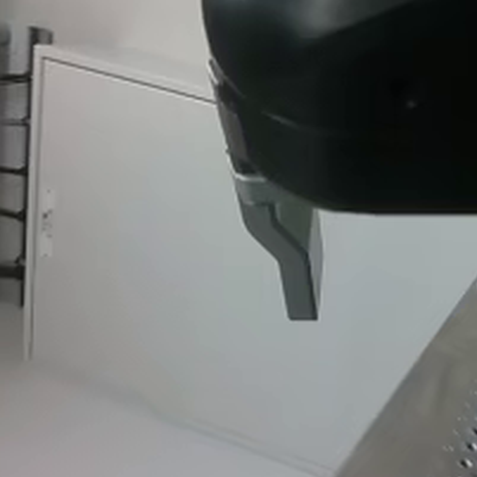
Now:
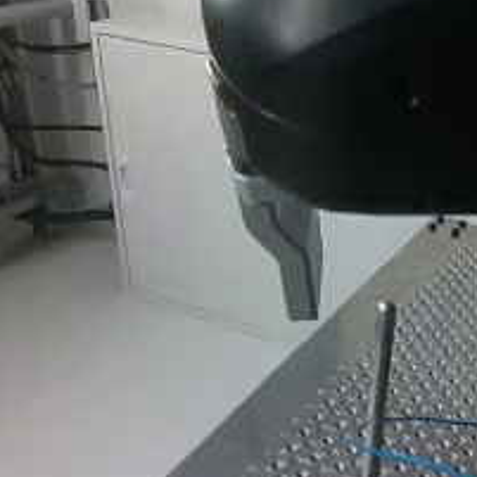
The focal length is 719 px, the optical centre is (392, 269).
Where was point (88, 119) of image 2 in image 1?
[7, 160]
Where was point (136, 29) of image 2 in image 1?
[88, 57]
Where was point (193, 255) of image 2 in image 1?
[118, 321]
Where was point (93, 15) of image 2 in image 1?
[32, 45]
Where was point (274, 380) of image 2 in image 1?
[355, 460]
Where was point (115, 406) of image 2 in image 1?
out of view
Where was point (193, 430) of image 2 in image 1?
out of view
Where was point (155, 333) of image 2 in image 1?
[58, 413]
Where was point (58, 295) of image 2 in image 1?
out of view
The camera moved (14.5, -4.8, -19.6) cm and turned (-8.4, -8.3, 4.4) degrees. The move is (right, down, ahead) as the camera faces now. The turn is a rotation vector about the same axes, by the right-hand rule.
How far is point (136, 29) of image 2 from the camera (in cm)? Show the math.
In image 1: (88, 57)
Lens distortion: small
Corrected for the turn = (88, 57) rotated by (8.4, 8.3, -4.4) degrees = (173, -28)
Shift in y = -28 - 29 = -57 px
Pixels from centre = -28 - 269 = -297 px
Depth = (focal length × move down - pixels from centre × move ahead) / shift = (719 × (-4.8) - (-297) × (-19.6)) / (-57) = (-3451.2 - 5821.2) / (-57) = -9272.4 / (-57) = 162.7 cm
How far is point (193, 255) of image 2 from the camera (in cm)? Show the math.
In image 1: (118, 321)
Lens distortion: small
Corrected for the turn = (118, 321) rotated by (8.4, 8.3, -4.4) degrees = (233, 231)
Shift in x = 233 - 193 = 40 px
Pixels from centre = 233 - 392 = -159 px
Depth = (focal length × move right - pixels from centre × move ahead) / shift = (719 × 14.5 - (-159) × (-19.6)) / 40 = (10425.5 - 3116.4) / 40 = 7309.1 / 40 = 182.7 cm
